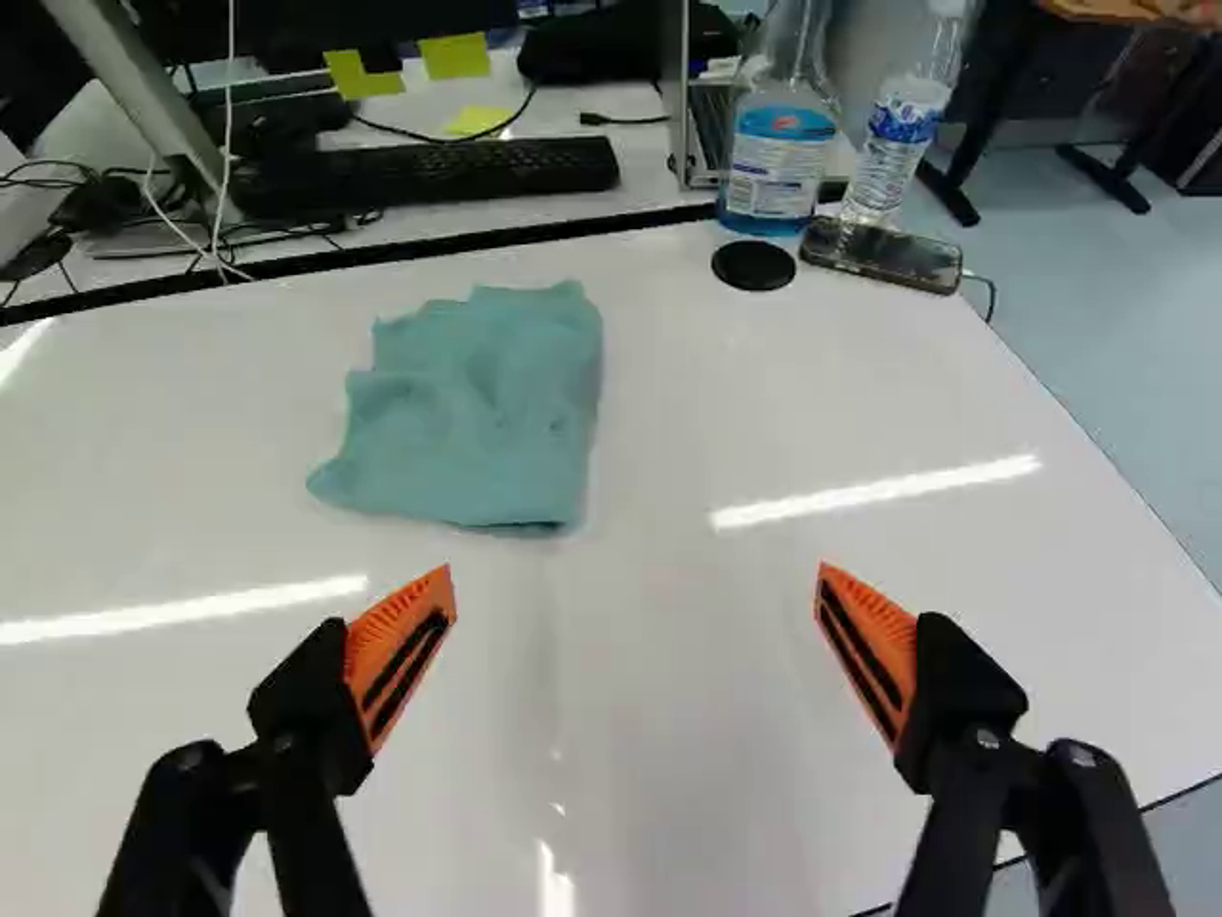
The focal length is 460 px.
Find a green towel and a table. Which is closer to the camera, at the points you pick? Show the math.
Green towel: pixel (466, 411), depth ≈ 35.4 cm
Table: pixel (688, 765), depth ≈ 24.7 cm
Compare the depths: 24.7 < 35.4
Closer to the camera: table
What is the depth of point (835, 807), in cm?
23.7
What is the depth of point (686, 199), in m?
0.554
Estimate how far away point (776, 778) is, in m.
0.244
